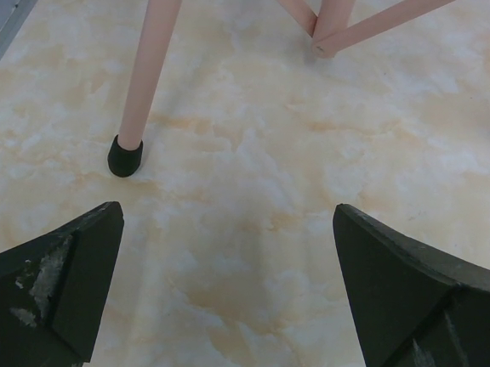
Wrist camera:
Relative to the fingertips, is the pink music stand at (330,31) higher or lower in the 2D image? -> Higher
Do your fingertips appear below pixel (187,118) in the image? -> Yes
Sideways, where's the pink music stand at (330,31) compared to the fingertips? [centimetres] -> Right by 6.5 centimetres
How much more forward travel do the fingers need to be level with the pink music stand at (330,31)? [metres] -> 0.128 metres
